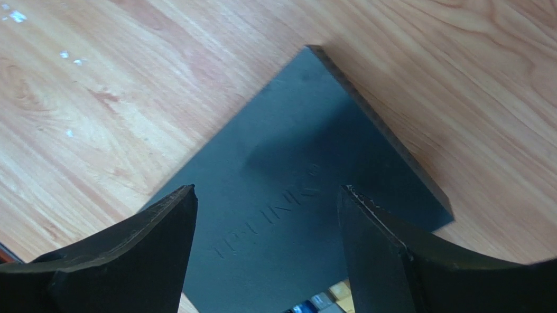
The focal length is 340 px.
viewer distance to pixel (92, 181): 24.5 cm.
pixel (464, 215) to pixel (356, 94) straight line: 8.8 cm.
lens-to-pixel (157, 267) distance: 9.8 cm.
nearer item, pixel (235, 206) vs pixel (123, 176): Pixel (235, 206).
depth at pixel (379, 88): 17.0 cm.
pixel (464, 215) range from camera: 18.1 cm.
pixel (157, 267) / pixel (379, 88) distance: 13.0 cm.
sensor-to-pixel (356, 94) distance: 16.1 cm.
